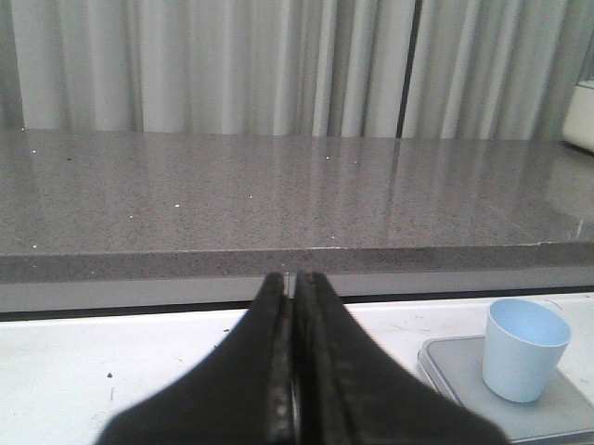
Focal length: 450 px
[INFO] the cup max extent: 4.0 inches
